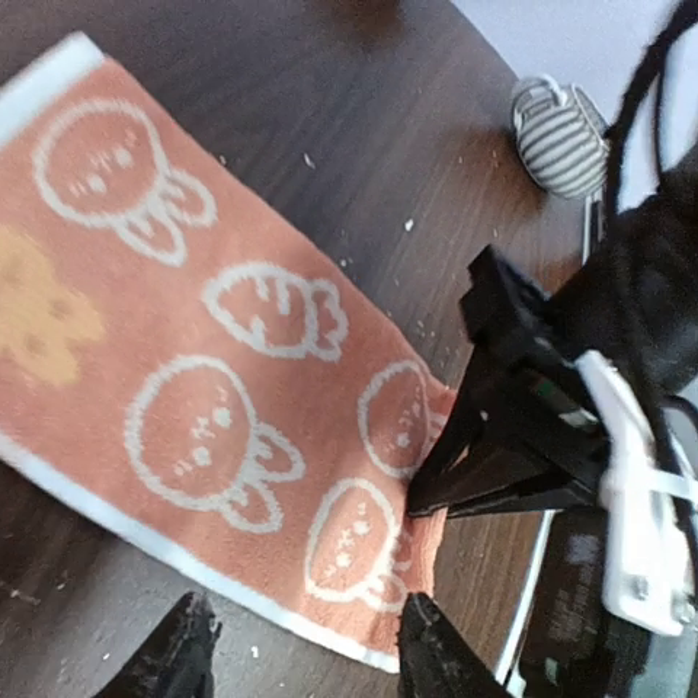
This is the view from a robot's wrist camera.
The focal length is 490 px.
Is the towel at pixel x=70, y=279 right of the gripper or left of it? Left.
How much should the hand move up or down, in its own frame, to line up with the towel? Up 5.2 cm.
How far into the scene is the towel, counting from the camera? 14.2 cm.
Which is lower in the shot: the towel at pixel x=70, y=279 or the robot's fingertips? The robot's fingertips.
